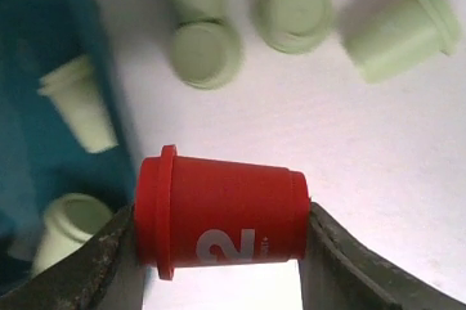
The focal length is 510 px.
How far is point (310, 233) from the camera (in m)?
0.12
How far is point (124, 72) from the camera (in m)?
0.26
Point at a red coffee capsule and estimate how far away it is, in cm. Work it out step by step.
Location: (206, 212)
Opposite edges: (135, 212), (308, 212)
Size in pixels = 308 - 135 = 173 px
True size: about 4.4 cm
Depth = focal length * true size / size in pixels = 510 * 4.4 / 173 = 13.0 cm
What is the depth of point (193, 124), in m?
0.26
